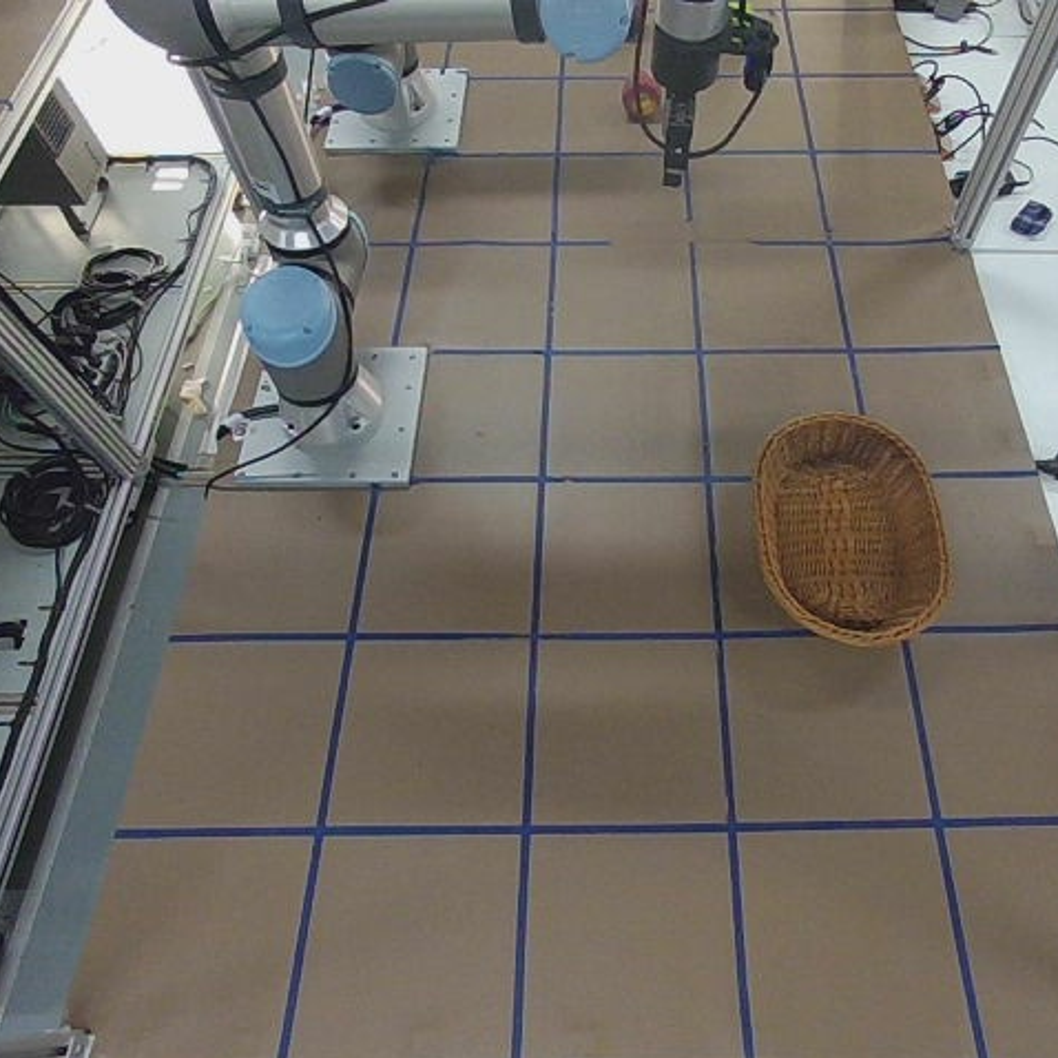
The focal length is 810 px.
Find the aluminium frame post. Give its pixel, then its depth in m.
(1048, 52), 1.100 m
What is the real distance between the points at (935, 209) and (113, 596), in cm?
200.6
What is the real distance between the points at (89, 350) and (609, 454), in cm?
167.9
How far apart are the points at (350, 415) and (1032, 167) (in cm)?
141.5
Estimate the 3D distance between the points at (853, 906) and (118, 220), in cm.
268.2
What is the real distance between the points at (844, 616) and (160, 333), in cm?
200.5
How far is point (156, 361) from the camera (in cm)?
215.7
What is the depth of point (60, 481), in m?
1.937
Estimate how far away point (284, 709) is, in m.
1.020
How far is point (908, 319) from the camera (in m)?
1.332
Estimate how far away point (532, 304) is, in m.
1.352
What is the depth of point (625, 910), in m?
0.908
